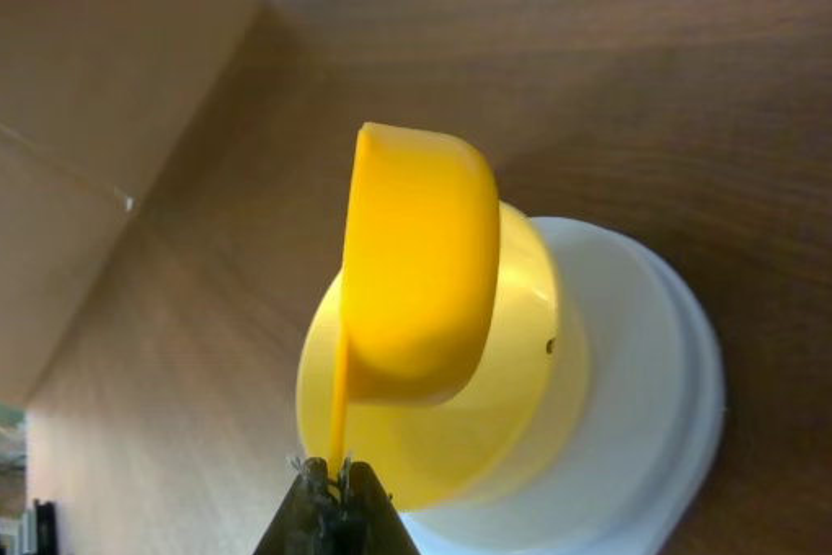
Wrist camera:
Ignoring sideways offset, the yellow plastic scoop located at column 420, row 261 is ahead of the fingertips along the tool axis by 1.3 inches.
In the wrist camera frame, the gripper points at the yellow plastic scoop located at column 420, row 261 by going up.
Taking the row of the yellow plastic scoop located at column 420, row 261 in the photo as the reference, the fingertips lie below it.
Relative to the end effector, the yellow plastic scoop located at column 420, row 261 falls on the right.
